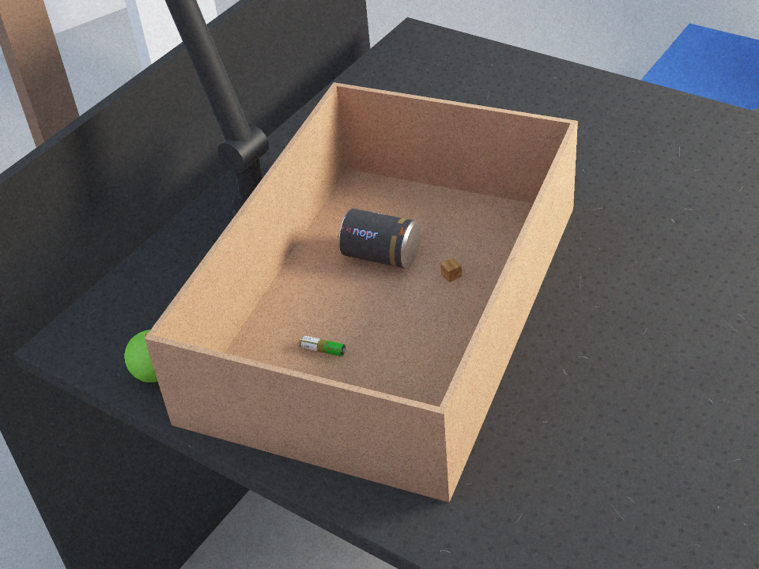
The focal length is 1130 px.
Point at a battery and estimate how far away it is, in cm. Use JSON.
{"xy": [322, 345], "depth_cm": 160.2}
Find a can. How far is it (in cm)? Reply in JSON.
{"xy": [379, 238], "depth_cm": 169.1}
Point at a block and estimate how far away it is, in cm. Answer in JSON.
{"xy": [451, 269], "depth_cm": 168.7}
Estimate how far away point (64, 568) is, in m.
2.504
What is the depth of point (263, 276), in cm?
170.1
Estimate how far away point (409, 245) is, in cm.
169.6
